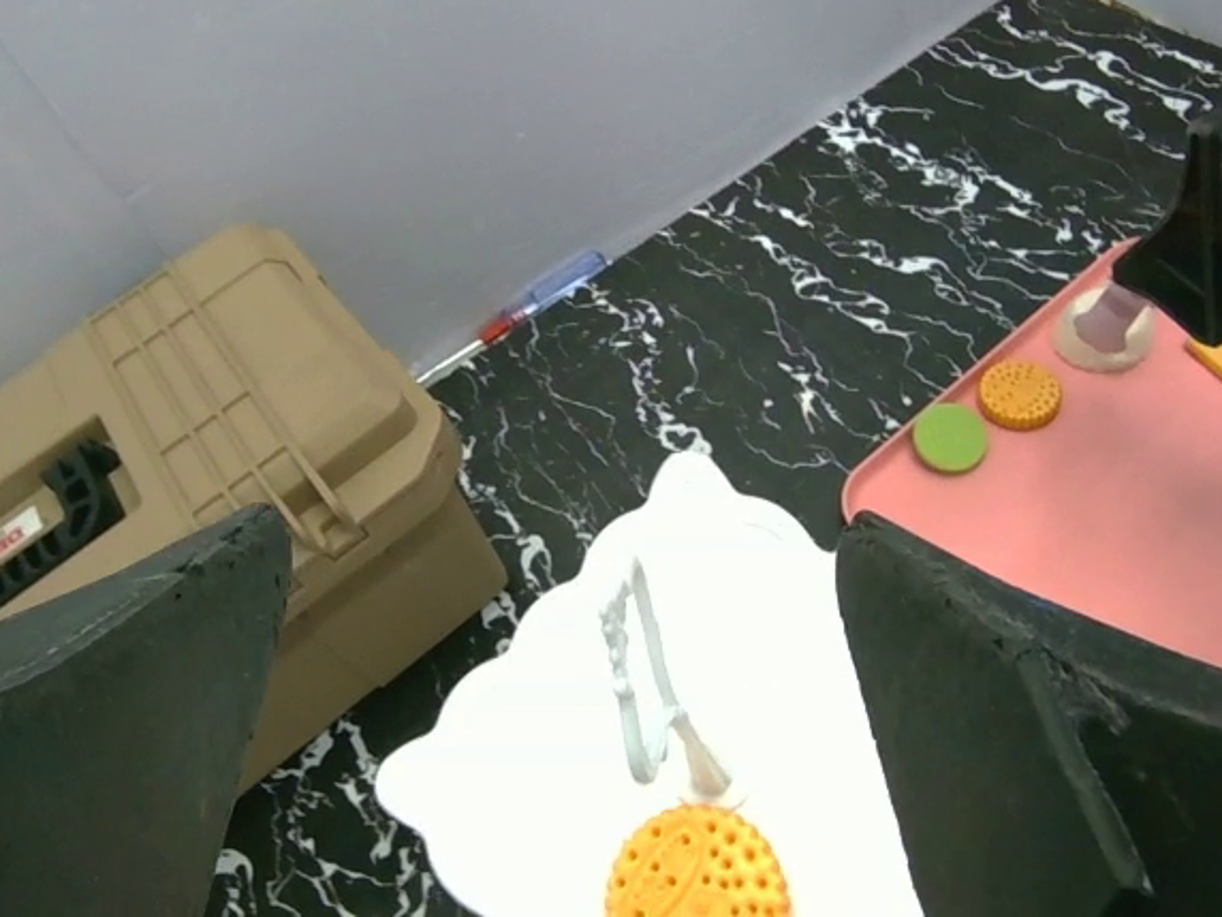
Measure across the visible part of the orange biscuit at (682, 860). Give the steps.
True size ≈ 4.2 cm
Edge pixels: (616, 860), (776, 860)
Apparent size = 776 − 616 = 160 px
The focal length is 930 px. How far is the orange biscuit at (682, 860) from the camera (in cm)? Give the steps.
Depth = focal length × true size / apparent size = 930 × 4.2 / 160 = 24.4 cm
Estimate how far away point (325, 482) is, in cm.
43.4
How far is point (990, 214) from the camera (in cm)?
68.1
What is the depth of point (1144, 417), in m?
0.554
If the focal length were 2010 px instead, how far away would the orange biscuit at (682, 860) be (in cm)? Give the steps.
Depth = focal length × true size / apparent size = 2010 × 4.2 / 160 = 52.8 cm
